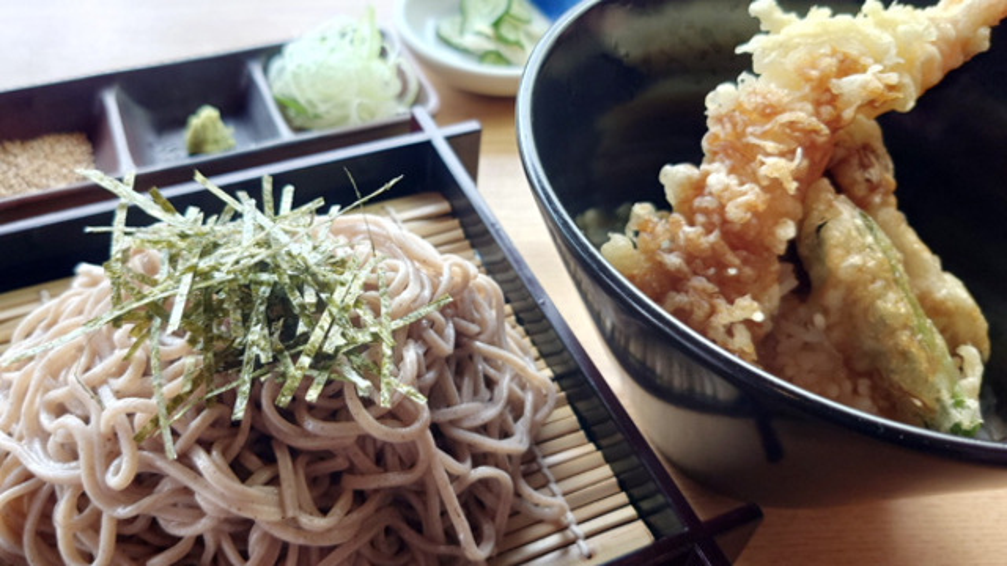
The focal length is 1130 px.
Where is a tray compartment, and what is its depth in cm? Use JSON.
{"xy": [183, 98], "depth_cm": 47.9}
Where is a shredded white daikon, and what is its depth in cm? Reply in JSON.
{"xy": [340, 76], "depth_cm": 47.1}
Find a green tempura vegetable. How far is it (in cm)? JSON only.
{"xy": [883, 316], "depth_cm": 29.6}
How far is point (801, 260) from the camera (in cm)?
31.9
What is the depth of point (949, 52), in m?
0.31
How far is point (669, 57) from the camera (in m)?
0.34
